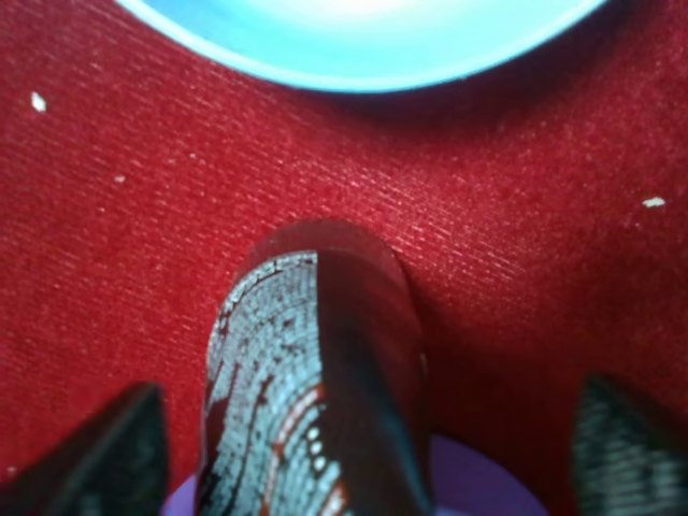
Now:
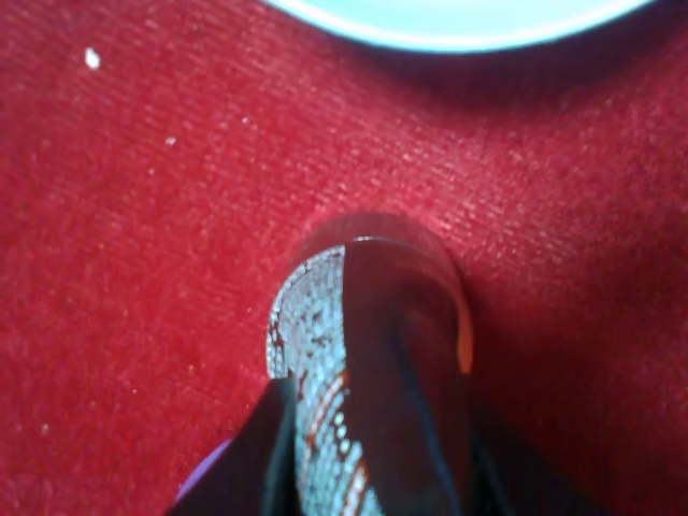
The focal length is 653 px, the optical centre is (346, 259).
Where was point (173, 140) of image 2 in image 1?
[122, 178]
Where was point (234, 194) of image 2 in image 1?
[186, 227]
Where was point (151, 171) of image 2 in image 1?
[102, 209]
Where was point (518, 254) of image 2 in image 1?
[468, 274]
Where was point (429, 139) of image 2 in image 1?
[375, 165]
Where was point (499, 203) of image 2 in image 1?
[446, 225]
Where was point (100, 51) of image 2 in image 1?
[46, 94]
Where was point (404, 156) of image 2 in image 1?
[352, 183]
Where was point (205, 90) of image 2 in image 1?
[152, 128]
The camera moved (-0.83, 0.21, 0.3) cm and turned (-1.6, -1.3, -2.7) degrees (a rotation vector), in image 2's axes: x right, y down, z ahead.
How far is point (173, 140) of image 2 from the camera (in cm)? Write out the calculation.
Same point in image 1: (122, 178)
Lens distortion: small
Corrected for the turn = (122, 178) rotated by (1.6, 1.3, 2.7) degrees = (142, 150)
Shift in x = 142 - 173 = -31 px
Pixels from centre = 142 - 346 = -204 px
Depth = (focal length * move right - pixels from centre * move ahead) / shift = (653 * (-0.83) - (-204) * 0.3) / (-31) = (-541.99 - (-61.2)) / (-31) = -480.79 / (-31) = 15.5 cm
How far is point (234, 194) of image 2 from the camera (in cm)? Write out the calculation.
Same point in image 1: (186, 227)
Lens distortion: small
Corrected for the turn = (186, 227) rotated by (1.6, 1.3, 2.7) degrees = (203, 202)
Shift in x = 203 - 234 = -31 px
Pixels from centre = 203 - 346 = -143 px
Depth = (focal length * move right - pixels from centre * move ahead) / shift = (653 * (-0.83) - (-143) * 0.3) / (-31) = (-541.99 - (-42.9)) / (-31) = -499.09 / (-31) = 16.1 cm
